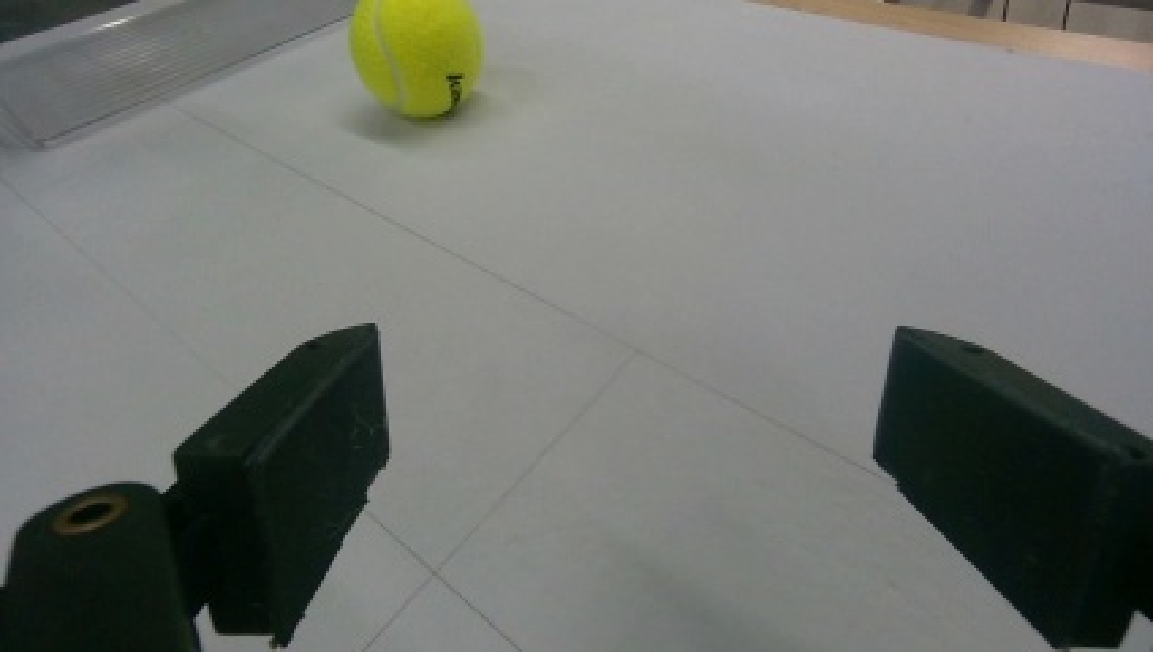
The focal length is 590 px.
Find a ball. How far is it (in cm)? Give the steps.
Location: (414, 55)
Edge pixels: (354, 59), (482, 59)
Apparent size = 482 - 354 = 128 px
Physical size ≈ 6.2 cm
Depth = focal length * physical size / apparent size = 590 * 6.2 / 128 = 28.6 cm
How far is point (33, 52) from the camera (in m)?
0.41
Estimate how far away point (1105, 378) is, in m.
0.18
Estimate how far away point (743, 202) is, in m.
0.25
